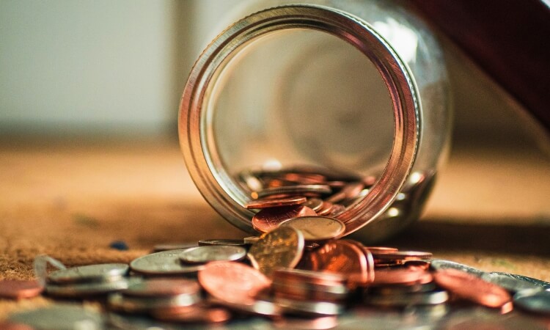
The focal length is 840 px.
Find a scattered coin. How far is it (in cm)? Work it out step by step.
Pixel: (89, 273)
Opposite edges: (48, 278), (128, 268)
Apparent size = sqrt((128 - 48)**2 + (278 - 268)**2) = 81 px
True size ~ 2.1 cm
Distance = focal length * true size / apparent size = 840 * 2.1 / 81 = 21.8 cm
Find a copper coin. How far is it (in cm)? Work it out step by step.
Pixel: (193, 315)
Opposite edges: (151, 314), (230, 315)
Apparent size = sqrt((230 - 151)**2 + (315 - 314)**2) = 79 px
True size ~ 1.9 cm
Distance = focal length * true size / apparent size = 840 * 1.9 / 79 = 20.2 cm
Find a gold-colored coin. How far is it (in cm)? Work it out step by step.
Pixel: (317, 227)
Opposite edges: (281, 224), (345, 230)
Apparent size = sqrt((345 - 281)**2 + (230 - 224)**2) = 64 px
True size ~ 1.8 cm
Distance = focal length * true size / apparent size = 840 * 1.8 / 64 = 23.6 cm
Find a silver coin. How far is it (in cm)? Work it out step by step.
Pixel: (150, 302)
Opposite edges: (108, 304), (200, 300)
Apparent size = sqrt((200 - 108)**2 + (304 - 300)**2) = 92 px
True size ~ 2.2 cm
Distance = focal length * true size / apparent size = 840 * 2.2 / 92 = 20.1 cm
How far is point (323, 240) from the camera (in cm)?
23.0
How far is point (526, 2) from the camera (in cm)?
27.0
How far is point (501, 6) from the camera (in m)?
0.27
